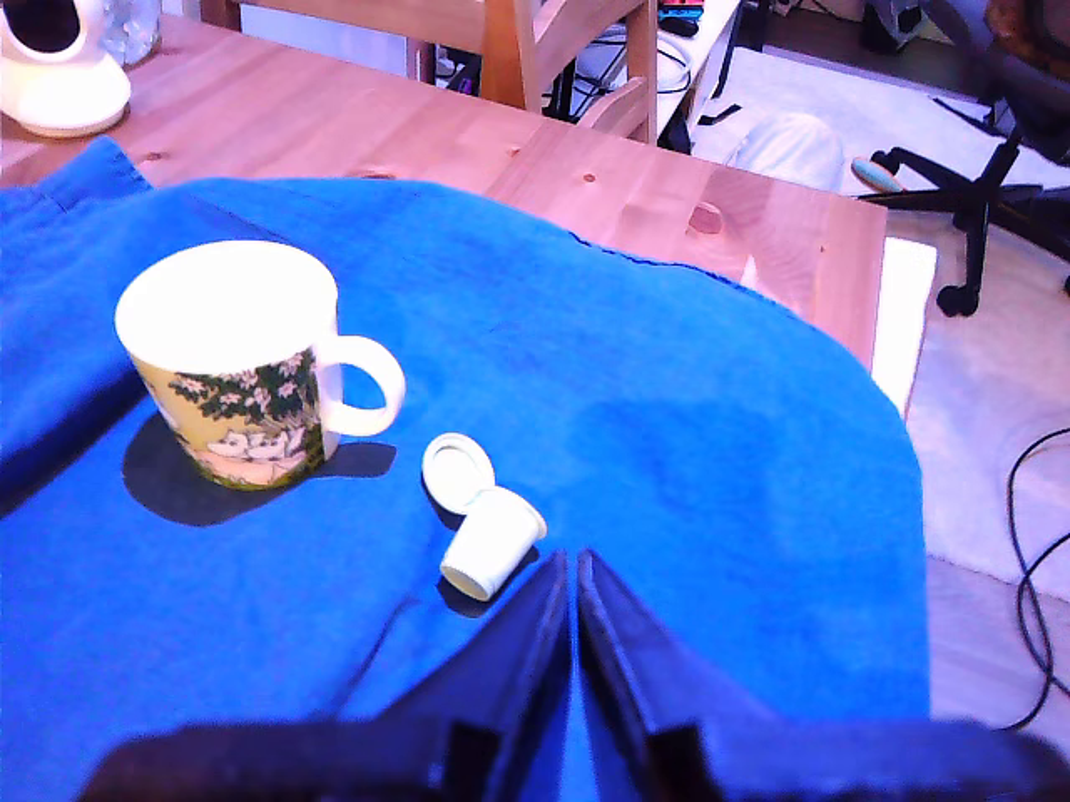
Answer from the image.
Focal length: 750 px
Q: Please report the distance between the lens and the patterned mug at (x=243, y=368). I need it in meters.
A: About 0.278m.
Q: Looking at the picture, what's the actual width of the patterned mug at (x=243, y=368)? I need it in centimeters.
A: About 7.9cm.
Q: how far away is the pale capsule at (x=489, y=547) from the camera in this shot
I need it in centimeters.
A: About 30.0cm.
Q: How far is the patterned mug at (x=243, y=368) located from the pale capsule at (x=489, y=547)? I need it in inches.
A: About 4.5in.
